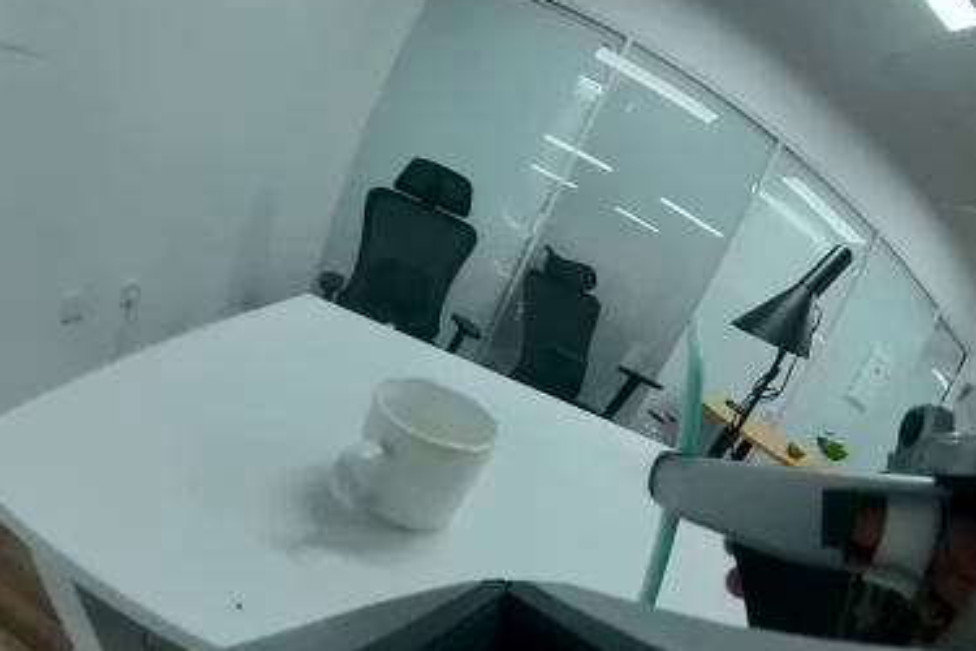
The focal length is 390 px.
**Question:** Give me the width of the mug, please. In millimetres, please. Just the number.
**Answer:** 80

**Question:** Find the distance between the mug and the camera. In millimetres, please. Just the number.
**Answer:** 242

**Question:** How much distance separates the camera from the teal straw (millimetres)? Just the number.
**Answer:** 164

